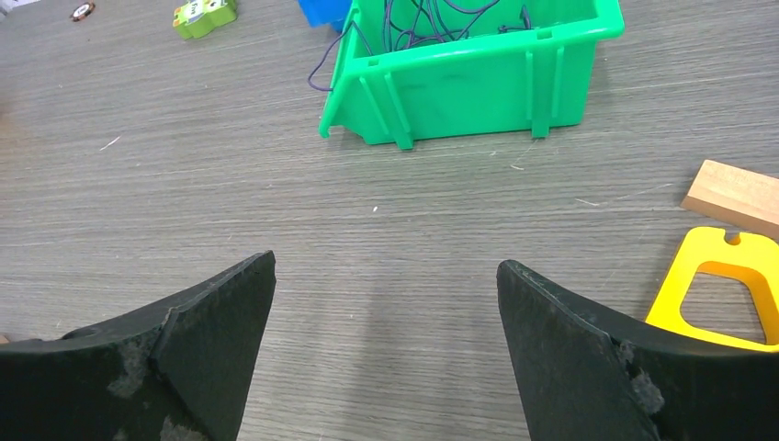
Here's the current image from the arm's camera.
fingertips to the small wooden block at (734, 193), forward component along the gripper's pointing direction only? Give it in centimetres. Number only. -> 5.5
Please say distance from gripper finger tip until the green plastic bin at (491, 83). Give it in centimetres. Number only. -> 13.4
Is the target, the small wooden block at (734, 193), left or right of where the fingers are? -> right
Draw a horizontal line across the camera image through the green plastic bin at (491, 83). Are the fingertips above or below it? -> below
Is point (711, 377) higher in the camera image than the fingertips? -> no
